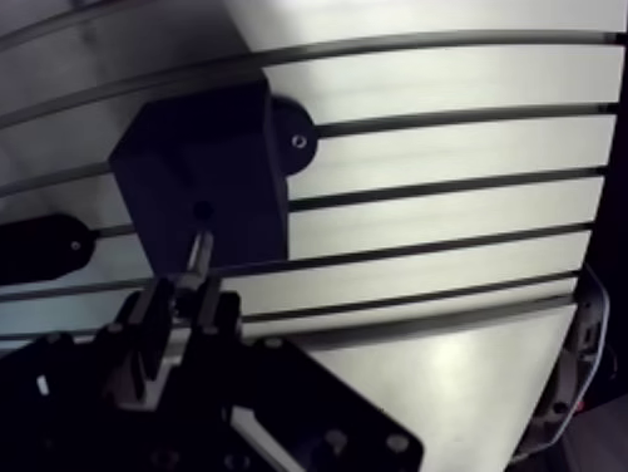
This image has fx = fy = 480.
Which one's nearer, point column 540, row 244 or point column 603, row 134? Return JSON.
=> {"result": "point column 603, row 134"}
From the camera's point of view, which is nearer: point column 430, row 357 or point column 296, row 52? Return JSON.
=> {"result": "point column 296, row 52"}
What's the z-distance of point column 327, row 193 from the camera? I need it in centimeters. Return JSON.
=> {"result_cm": 30.7}
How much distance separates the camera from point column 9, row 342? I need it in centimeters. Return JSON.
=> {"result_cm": 38.6}
